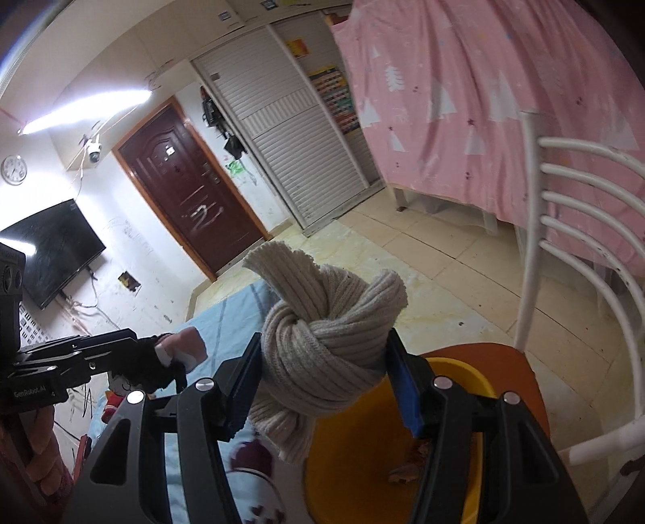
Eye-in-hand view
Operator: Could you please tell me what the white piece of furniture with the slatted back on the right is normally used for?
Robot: It is a chair, which is normally used for sitting on.
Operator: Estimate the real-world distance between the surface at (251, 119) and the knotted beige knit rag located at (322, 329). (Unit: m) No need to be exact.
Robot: 2.1m
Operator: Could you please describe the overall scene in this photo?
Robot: The photo shows a tilted view of a tiled room with a brown door, a wall-mounted screen, shuttered panels and a pink cloth with white tree shapes. In the foreground, black gripper jaws are at a knotted piece of knit fabric, with a yellow tub and a light blue cloth below. A white chair with a slatted back stands on the right.
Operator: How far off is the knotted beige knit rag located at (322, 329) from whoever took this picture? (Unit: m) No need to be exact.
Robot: 0.1m
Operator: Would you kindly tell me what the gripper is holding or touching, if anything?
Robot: The gripper appears to be holding a knotted, cream-coloured piece of ribbed knit fabric between its jaws.
